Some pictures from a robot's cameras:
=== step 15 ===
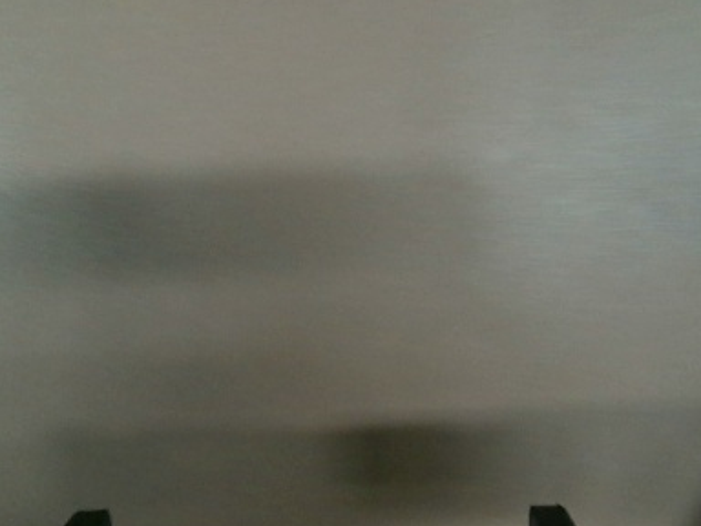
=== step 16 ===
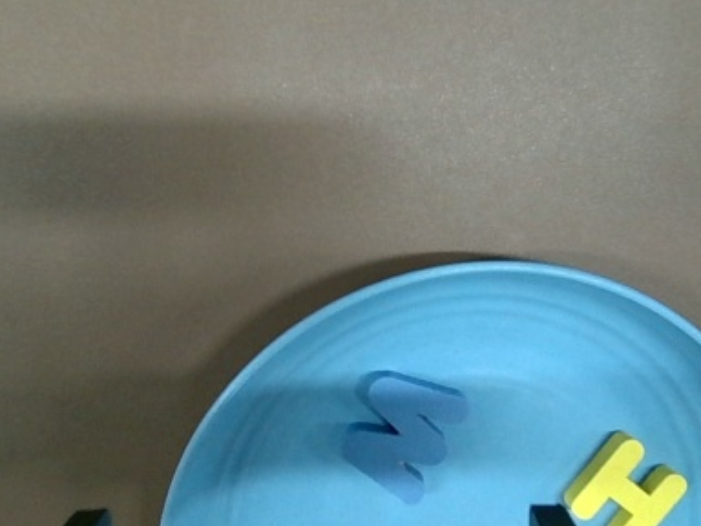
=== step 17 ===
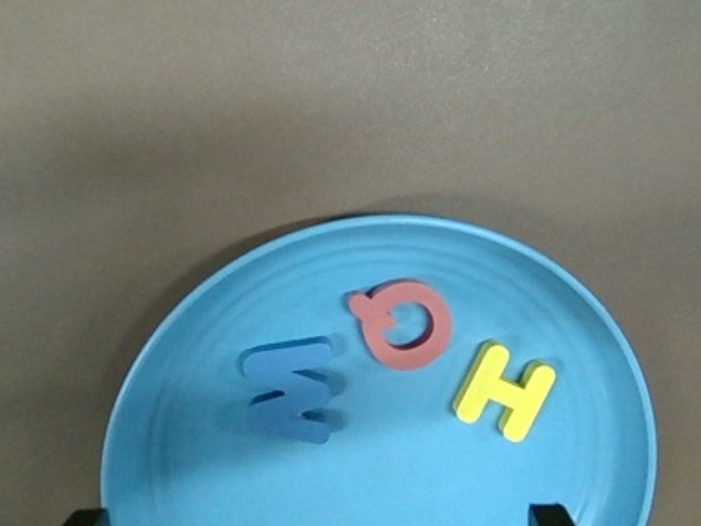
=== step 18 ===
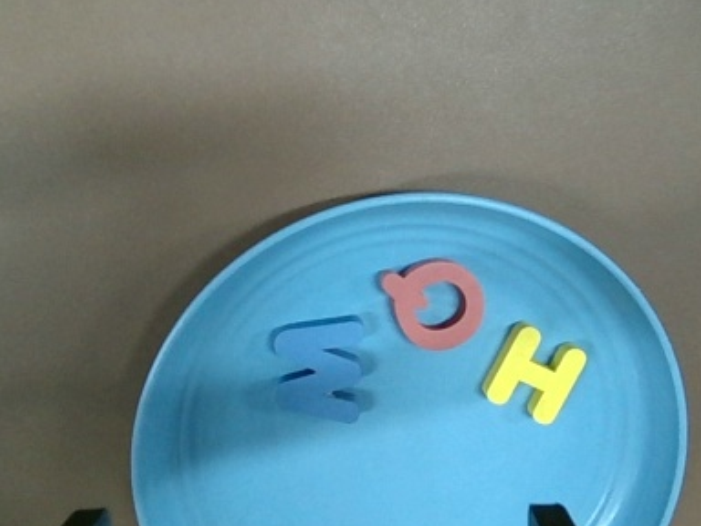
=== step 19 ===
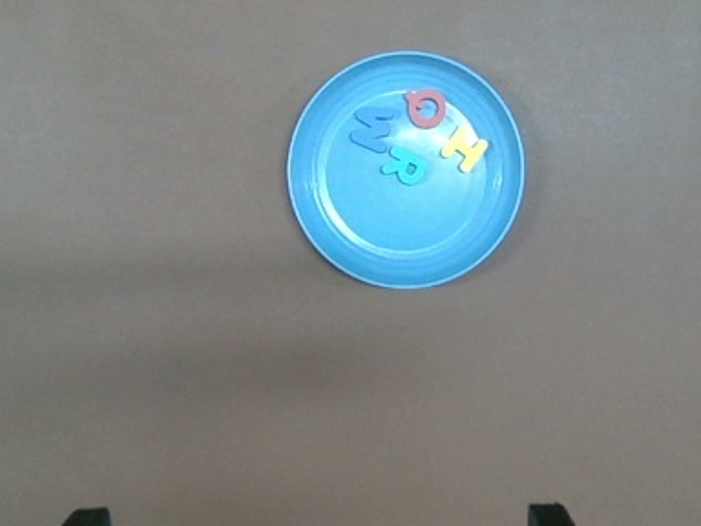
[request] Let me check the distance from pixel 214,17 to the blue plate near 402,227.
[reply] around 24.5 centimeters
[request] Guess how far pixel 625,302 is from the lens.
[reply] around 60.6 centimeters
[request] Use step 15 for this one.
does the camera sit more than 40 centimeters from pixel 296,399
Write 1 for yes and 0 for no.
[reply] 0
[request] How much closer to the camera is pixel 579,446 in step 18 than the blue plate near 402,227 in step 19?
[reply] 34.4 centimeters
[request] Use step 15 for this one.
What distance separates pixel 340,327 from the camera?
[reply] around 21.0 centimeters
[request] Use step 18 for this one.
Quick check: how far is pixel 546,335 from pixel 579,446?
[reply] around 4.7 centimeters
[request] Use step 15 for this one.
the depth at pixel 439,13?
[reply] around 20.1 centimeters
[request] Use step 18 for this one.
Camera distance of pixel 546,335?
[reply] around 25.9 centimeters
